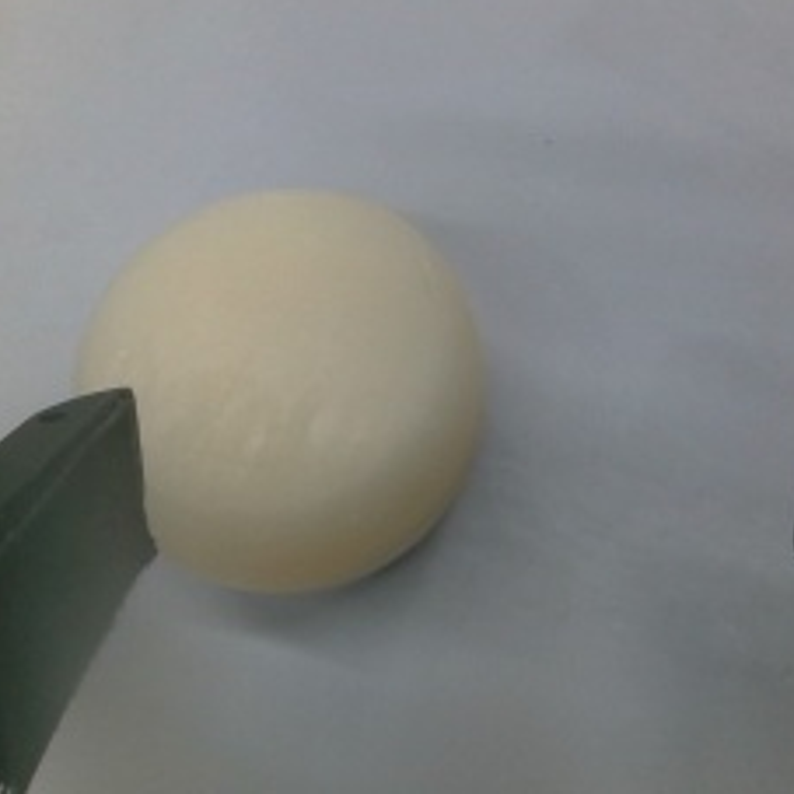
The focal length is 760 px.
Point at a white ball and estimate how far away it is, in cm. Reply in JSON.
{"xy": [285, 337], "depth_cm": 11.8}
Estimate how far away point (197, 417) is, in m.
0.114
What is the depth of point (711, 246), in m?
0.157
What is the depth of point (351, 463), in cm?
11.0
